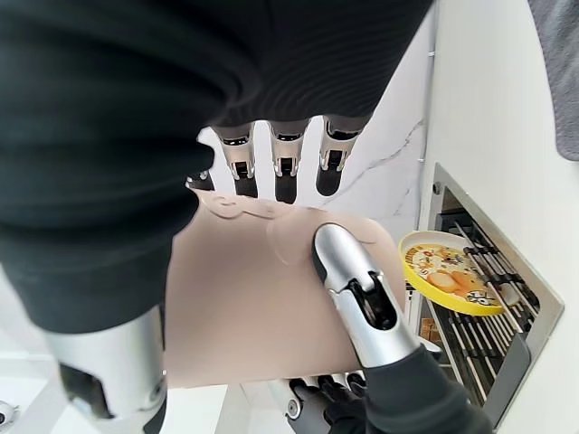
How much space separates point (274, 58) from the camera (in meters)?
0.07

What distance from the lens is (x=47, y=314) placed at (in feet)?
0.21

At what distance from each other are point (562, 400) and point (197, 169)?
1.410ft

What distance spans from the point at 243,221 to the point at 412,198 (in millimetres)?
768

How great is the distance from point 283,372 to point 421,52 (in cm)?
70.4

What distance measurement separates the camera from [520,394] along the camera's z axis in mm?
361

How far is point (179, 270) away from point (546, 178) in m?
0.42

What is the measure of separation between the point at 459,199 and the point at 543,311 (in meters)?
0.30

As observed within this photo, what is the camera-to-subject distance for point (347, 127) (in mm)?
112

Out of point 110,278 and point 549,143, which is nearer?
point 110,278

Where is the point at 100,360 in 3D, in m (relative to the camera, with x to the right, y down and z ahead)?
(-0.044, 0.032, 0.071)

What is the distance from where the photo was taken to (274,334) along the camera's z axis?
127 millimetres

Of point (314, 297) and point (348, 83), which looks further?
point (314, 297)

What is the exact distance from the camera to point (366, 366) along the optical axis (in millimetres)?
133

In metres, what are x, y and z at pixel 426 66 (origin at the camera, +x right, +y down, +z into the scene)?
(0.319, -0.353, 0.608)

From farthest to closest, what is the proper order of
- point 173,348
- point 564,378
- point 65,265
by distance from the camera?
point 564,378, point 173,348, point 65,265

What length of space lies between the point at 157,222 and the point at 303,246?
83mm

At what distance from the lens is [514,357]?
14.97 inches

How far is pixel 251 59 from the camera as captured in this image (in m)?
0.06

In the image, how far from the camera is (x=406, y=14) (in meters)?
0.06

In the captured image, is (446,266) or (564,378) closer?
(564,378)

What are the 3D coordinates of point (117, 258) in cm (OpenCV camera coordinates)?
(-3.4, 0.5, 6.0)

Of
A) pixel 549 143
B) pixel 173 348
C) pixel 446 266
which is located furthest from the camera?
pixel 446 266
